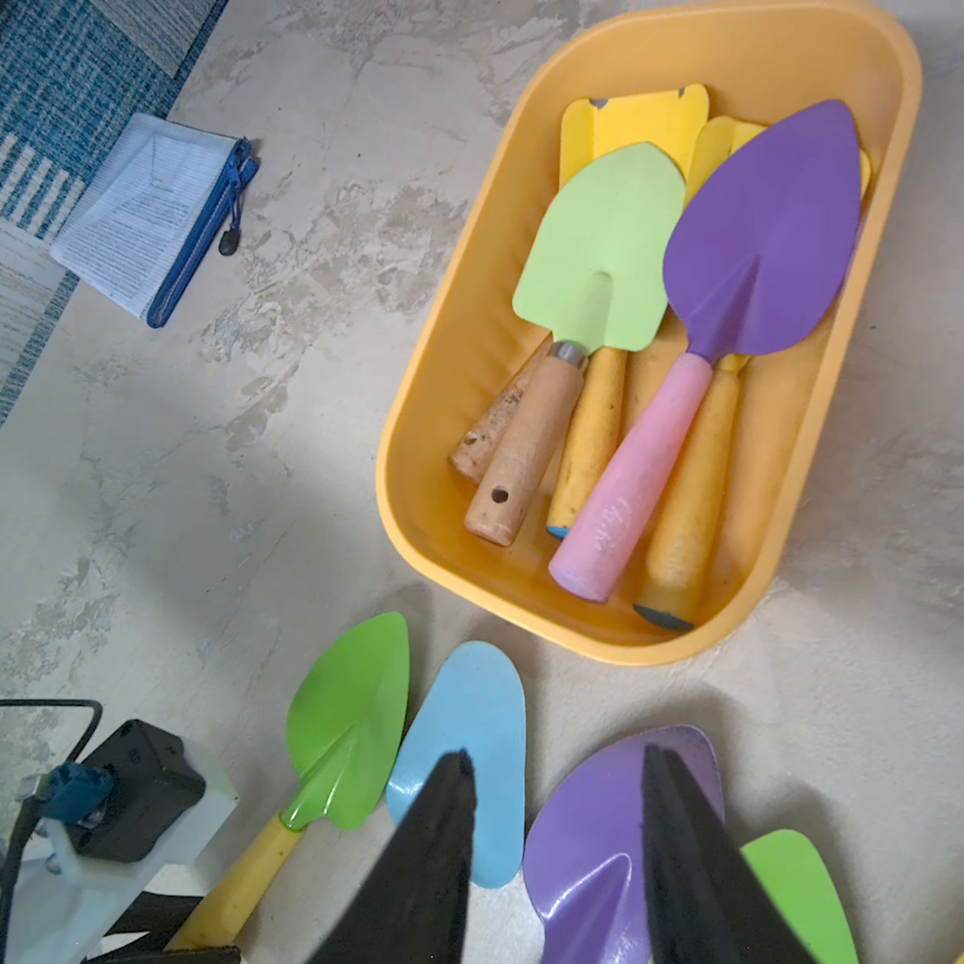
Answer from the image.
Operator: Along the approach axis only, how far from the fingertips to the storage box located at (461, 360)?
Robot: 18.7 cm
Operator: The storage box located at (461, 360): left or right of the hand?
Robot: Left
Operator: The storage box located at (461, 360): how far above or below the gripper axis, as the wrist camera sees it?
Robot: 2.0 cm up
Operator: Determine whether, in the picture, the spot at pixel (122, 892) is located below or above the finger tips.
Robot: Below
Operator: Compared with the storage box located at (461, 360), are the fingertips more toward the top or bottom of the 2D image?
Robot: Bottom
